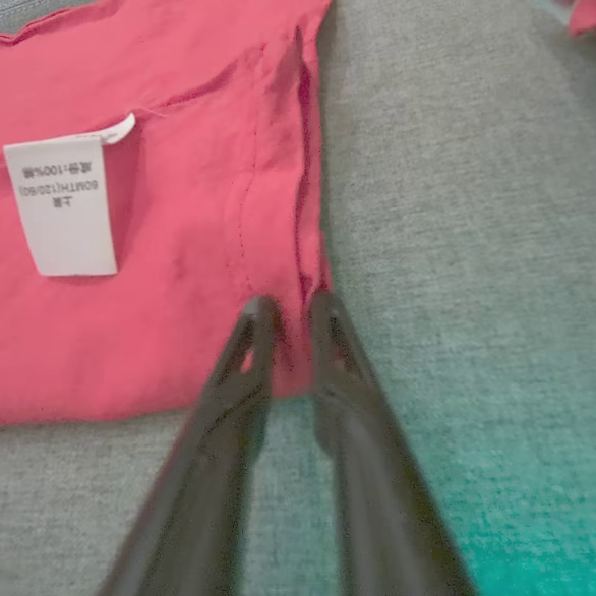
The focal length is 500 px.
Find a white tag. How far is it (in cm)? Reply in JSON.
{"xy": [57, 167], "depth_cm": 12.3}
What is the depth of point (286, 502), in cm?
9.6
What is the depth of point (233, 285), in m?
0.114
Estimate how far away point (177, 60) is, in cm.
18.4
